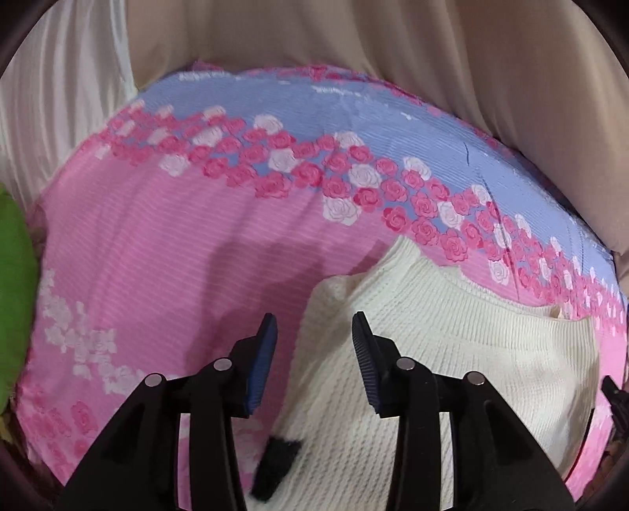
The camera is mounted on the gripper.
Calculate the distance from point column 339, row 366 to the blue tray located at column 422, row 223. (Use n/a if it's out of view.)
n/a
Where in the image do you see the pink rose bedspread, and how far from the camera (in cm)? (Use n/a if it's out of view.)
column 157, row 244, 18.8 centimeters
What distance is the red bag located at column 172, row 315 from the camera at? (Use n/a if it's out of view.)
n/a
